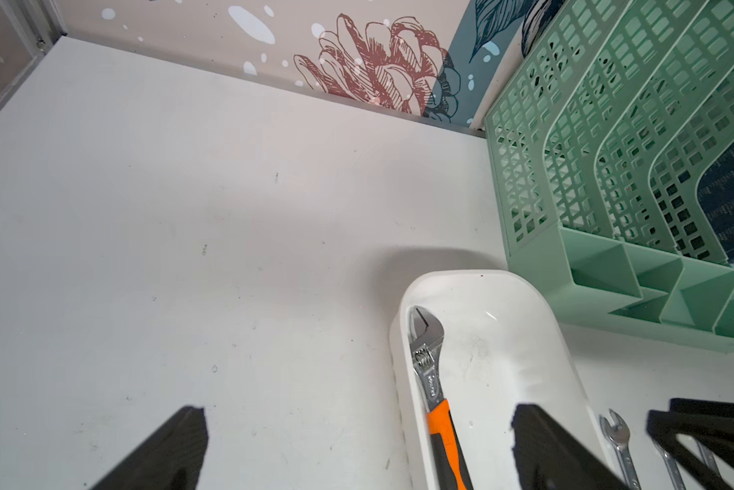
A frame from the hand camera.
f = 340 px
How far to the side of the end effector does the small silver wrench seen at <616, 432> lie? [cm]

Something like 27.3 cm to the right.

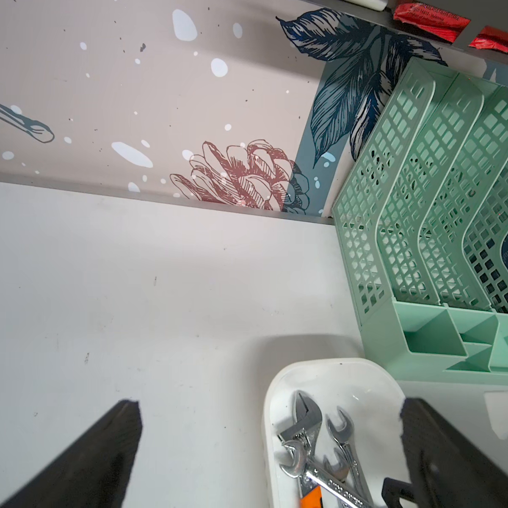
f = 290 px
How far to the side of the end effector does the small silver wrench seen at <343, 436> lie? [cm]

Something like 8.4 cm to the right.

